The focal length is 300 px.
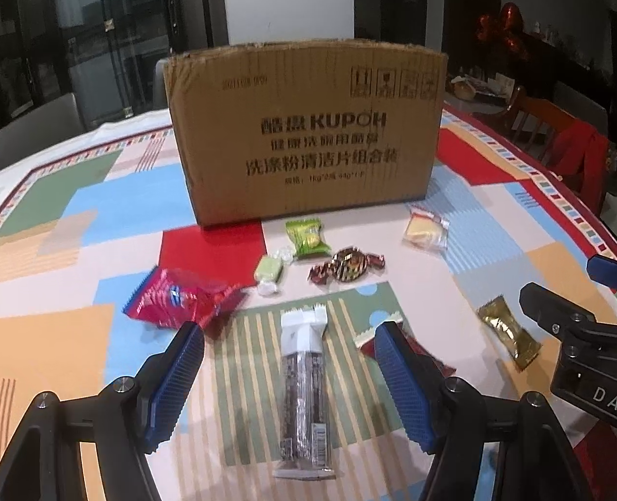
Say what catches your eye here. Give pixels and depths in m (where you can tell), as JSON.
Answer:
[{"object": "long dark snack bar", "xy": [305, 397], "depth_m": 0.148}, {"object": "red packet", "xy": [181, 299], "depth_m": 0.175}, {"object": "brown cardboard box", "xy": [307, 132], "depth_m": 0.221}, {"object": "small red wrapper", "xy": [419, 350]}]

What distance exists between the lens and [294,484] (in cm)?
12.3

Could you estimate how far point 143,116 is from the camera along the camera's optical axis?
0.578 metres

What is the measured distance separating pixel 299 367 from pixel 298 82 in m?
0.190

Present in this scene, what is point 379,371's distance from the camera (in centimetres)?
17.3

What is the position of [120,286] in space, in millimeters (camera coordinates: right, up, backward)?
(-159, -31, -217)

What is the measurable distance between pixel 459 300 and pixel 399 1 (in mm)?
3407

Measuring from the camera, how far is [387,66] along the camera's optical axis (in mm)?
194

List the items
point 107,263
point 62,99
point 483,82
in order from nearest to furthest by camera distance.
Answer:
point 107,263 < point 62,99 < point 483,82

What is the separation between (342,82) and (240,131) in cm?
8.5

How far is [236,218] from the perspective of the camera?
0.262 meters

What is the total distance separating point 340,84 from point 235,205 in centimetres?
13.4

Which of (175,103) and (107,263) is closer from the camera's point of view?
(175,103)

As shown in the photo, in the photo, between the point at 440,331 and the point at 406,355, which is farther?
the point at 440,331

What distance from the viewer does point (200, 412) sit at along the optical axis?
0.151 m

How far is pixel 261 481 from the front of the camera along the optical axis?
124mm

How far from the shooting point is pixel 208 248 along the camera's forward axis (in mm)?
251

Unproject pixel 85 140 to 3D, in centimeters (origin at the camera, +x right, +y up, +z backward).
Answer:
(-50.8, 25.5, -51.5)
